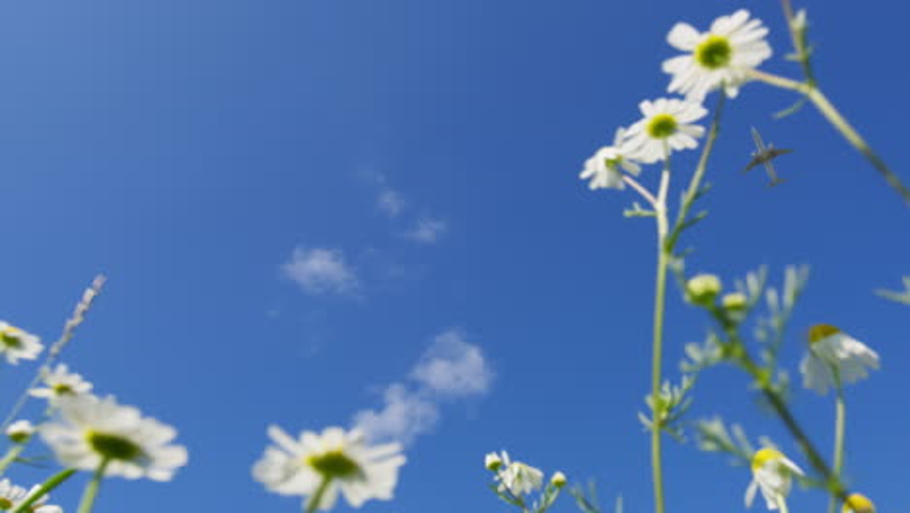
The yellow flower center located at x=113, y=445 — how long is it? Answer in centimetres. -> ~1.3 centimetres.
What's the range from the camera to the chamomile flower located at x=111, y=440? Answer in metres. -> ~0.213 metres.
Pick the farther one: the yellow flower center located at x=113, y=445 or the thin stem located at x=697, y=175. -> The thin stem.
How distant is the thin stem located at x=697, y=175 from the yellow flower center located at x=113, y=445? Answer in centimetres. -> ~18.0 centimetres.
